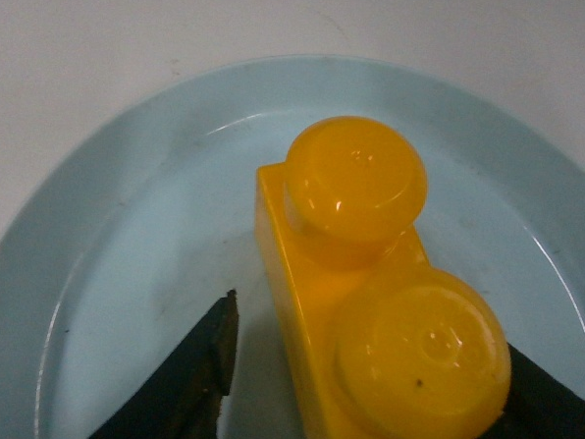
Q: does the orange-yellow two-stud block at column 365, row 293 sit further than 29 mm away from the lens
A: yes
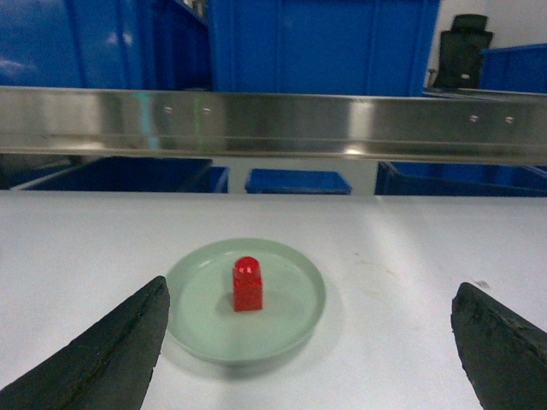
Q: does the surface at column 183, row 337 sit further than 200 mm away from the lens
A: yes
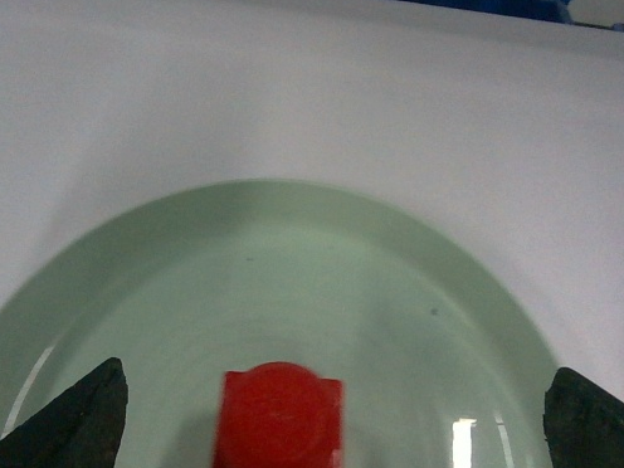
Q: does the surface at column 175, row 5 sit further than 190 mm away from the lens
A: yes
